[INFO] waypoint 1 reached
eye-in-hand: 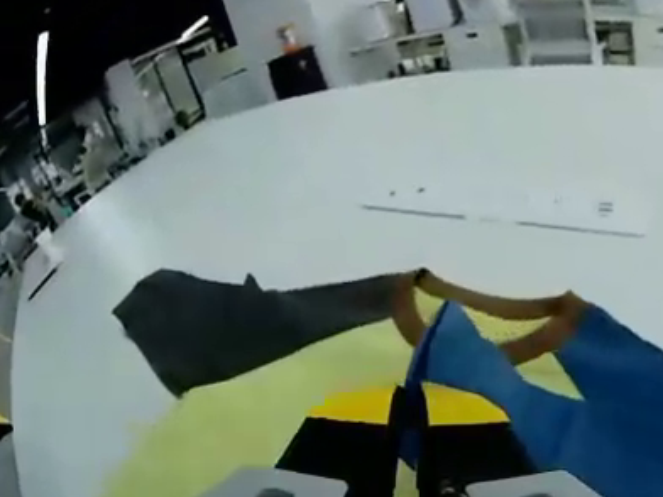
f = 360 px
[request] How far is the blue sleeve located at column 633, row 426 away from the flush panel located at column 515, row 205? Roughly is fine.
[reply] 24 centimetres
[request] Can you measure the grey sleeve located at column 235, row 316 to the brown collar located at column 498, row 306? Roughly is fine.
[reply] 23 centimetres
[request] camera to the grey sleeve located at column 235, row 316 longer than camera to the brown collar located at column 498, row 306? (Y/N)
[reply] Y
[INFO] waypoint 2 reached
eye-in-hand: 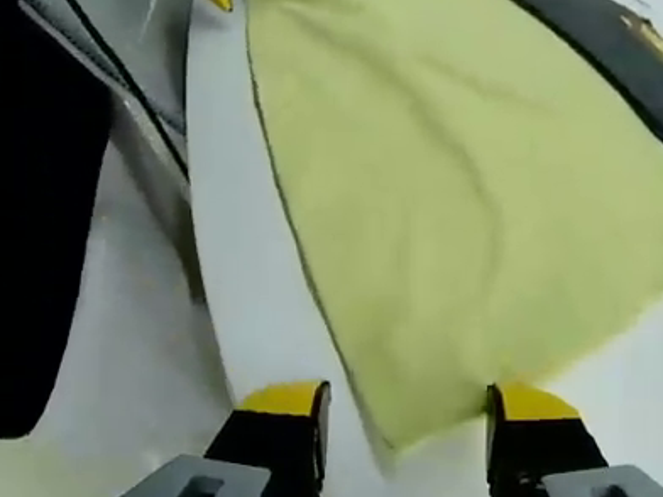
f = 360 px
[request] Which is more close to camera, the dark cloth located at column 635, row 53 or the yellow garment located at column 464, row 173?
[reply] the yellow garment
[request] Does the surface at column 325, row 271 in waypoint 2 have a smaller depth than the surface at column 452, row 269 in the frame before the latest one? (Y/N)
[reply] Y
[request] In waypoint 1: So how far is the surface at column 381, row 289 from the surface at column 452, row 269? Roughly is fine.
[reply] 6 centimetres
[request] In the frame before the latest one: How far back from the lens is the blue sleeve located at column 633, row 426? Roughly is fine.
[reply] 12 centimetres
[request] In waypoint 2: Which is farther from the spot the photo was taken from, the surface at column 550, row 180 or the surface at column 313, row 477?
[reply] the surface at column 550, row 180
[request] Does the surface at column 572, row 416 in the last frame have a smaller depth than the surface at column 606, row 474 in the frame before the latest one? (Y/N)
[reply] Y
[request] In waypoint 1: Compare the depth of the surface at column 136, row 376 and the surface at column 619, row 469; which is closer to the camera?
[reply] the surface at column 619, row 469
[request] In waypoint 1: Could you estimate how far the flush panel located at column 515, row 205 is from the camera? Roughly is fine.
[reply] 31 centimetres
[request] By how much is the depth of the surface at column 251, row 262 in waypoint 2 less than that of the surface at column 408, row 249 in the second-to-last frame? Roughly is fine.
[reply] 17 centimetres
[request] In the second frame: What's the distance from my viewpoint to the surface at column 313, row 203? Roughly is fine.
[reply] 16 centimetres
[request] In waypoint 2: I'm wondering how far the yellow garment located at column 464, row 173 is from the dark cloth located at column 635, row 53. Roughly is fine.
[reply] 25 centimetres
